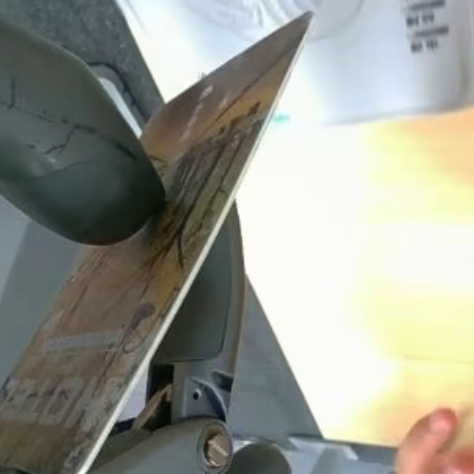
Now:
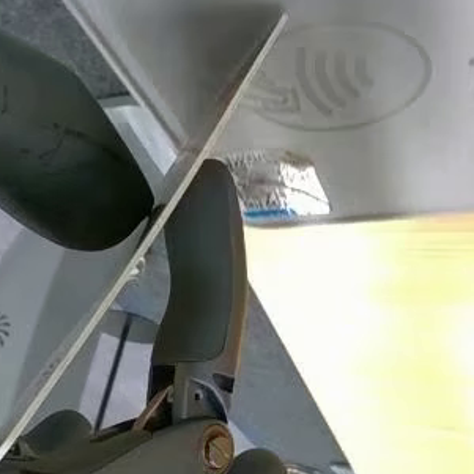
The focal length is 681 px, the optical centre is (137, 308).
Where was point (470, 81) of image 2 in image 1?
out of view
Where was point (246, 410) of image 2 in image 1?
hidden
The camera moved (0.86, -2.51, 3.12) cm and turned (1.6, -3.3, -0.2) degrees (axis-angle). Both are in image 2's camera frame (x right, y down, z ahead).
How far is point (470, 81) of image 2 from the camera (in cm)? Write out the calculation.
In image 1: out of view, so can't triangulate
Depth ≈ 11.6 cm
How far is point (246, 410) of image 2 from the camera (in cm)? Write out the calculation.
In image 1: hidden, so can't triangulate
Depth ≈ 334.5 cm
